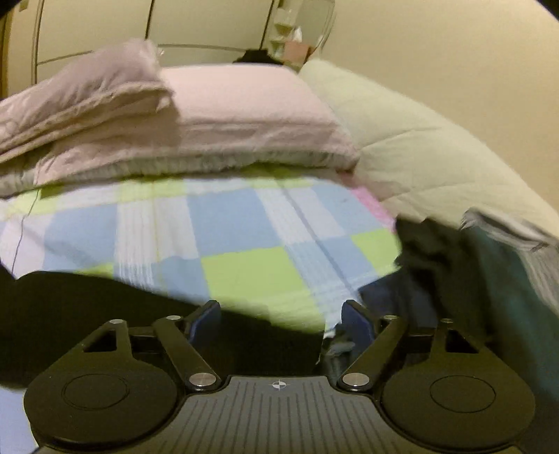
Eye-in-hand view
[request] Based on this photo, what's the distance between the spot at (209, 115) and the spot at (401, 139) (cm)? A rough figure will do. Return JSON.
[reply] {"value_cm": 43}
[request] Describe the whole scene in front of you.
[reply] You are facing a bed covered with a checked sheet in pastel blue, green and white, with pale pink pillows or bedding piled at the far end. Dark clothing or fabric lies on the left and is heaped on the right, next to a large cream cushioned shape. Behind the bed are pale panels and a plain wall, and your black gripper fingers show along the bottom edge.
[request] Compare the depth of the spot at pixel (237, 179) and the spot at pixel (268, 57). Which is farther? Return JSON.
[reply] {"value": "spot at pixel (268, 57)"}
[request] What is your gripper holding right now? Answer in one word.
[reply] Nothing
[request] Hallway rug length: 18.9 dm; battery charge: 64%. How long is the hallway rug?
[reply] The hallway rug is 18.9 dm long.
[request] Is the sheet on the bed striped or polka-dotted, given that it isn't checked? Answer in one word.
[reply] Checked
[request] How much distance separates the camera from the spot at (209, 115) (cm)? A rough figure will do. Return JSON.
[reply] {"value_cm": 48}
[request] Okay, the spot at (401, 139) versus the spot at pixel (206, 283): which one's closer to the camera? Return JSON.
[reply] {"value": "spot at pixel (206, 283)"}
